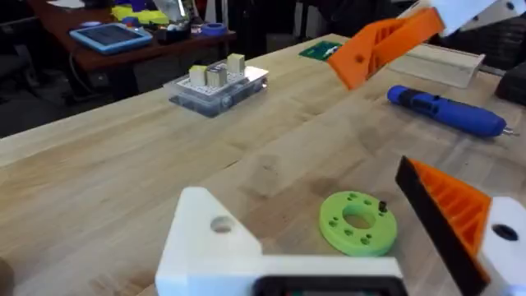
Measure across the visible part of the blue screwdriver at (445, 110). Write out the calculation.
Real size ≈ 4.6 cm
Edge pixels: (442, 123), (449, 99)
Apparent size = √((449 - 442)² + (123 - 99)²) = 25 px
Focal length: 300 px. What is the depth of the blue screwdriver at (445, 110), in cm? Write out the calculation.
Depth = focal length × real size / apparent size = 300 × 4.6 / 25 = 55.2 cm
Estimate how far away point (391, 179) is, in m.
0.43
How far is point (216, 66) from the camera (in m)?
0.61
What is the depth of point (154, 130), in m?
0.52
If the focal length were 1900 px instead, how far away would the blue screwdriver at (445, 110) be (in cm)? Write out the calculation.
Depth = focal length × real size / apparent size = 1900 × 4.6 / 25 = 349.6 cm
